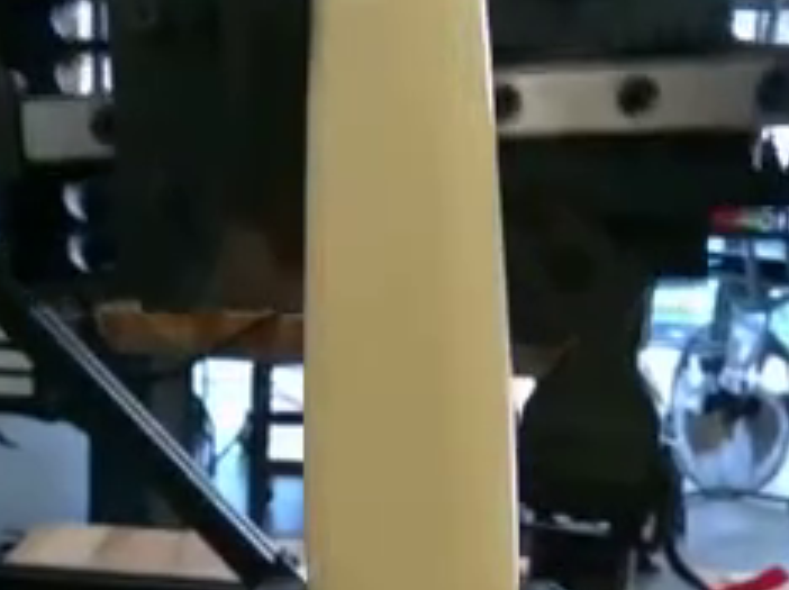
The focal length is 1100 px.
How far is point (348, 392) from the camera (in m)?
0.096
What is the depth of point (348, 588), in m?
0.096
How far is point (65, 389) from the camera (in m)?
0.568
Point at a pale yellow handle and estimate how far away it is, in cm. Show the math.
Pixel: (409, 328)
Edges: (308, 333), (507, 330)
Size in pixels = sqrt((507 - 308)**2 + (333 - 330)**2) = 199 px
Physical size ~ 1.8 cm
Distance from the camera = focal length * physical size / size in pixels = 1100 * 1.8 / 199 = 9.9 cm
